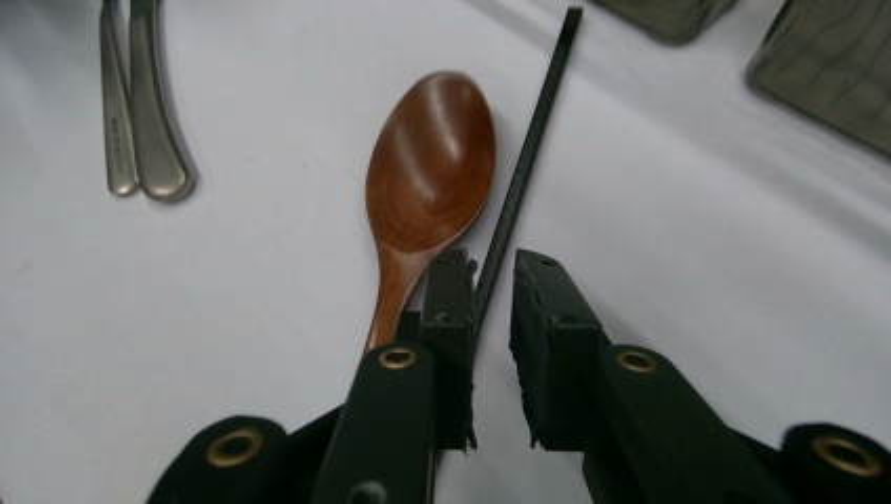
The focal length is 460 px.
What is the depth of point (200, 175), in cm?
17.5
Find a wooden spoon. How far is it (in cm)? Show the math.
Pixel: (425, 166)
Opposite edges: (366, 211), (480, 211)
Span in the image = 480 - 366 = 114 px
True span ≈ 3.6 cm
Distance from the camera = focal length × true span / span in the image = 460 × 3.6 / 114 = 14.5 cm
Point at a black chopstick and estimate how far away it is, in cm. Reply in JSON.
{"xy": [526, 148], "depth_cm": 15.9}
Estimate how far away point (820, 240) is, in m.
0.132
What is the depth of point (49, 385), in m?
0.146
